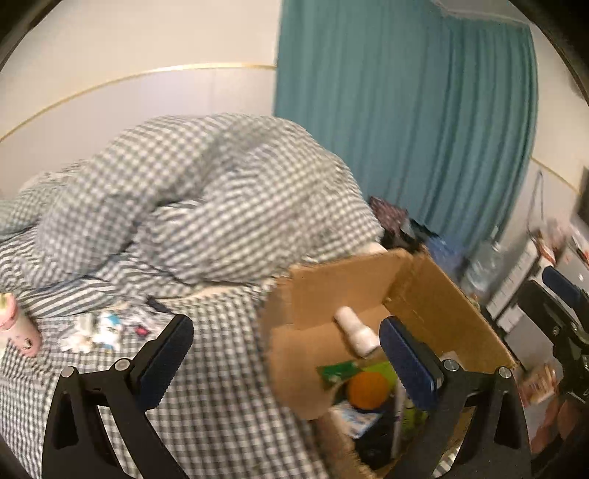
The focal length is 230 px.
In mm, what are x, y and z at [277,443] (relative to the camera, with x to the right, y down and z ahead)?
(-12, 261, 230)

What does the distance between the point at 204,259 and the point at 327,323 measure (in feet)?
0.828

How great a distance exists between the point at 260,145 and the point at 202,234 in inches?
9.65

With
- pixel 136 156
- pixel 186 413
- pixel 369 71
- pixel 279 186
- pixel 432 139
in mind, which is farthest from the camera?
pixel 432 139

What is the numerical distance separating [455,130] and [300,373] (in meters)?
2.312

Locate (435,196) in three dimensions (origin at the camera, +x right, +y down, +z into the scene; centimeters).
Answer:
(149.7, -55.4, 186.6)

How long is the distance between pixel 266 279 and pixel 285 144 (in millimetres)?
298

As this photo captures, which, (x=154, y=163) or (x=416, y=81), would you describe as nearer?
(x=154, y=163)

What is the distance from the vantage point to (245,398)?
0.941 feet

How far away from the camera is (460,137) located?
139.4cm

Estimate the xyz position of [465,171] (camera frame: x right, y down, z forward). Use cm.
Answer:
(161.4, -72.5, 147.5)

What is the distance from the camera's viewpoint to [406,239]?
1.821 metres

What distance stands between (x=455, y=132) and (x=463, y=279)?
131.1 cm

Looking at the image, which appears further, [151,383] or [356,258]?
[356,258]

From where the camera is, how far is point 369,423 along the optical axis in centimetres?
19.8

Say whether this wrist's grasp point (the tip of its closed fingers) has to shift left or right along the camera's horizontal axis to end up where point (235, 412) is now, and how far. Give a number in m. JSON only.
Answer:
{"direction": "left", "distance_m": 0.074}

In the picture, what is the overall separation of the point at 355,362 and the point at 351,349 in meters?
0.027

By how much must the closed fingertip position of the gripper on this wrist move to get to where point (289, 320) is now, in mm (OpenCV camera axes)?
(4, 40, 110)

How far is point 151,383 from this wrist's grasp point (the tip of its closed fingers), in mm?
85

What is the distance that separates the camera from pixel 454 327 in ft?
0.886

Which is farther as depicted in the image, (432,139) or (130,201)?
(432,139)

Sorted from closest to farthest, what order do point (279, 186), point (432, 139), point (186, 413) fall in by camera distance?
point (186, 413) → point (279, 186) → point (432, 139)

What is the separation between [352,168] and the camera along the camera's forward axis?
1598mm

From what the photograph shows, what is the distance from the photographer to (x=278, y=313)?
0.258 meters

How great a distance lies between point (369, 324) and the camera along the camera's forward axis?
0.397 m

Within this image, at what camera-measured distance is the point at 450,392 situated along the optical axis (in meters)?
0.049

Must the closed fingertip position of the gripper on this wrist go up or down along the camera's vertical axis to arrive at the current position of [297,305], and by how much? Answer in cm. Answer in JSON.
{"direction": "down", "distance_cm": 4.6}
